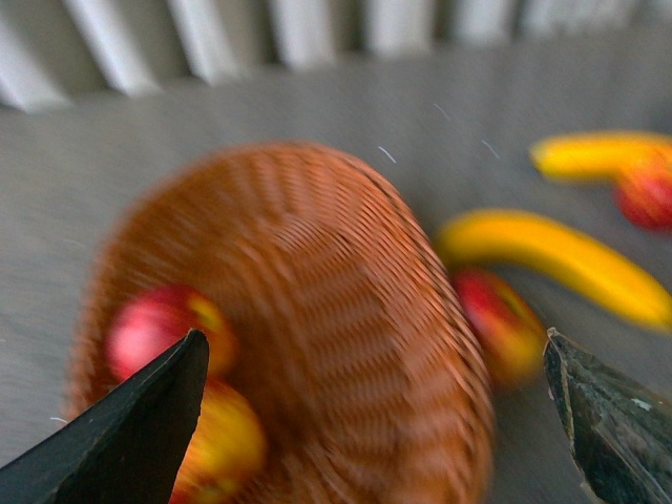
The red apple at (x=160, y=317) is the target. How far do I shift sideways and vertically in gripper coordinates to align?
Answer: 4.2 inches to the left / 2.9 inches down
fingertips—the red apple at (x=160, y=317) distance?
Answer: Approximately 6.6 inches
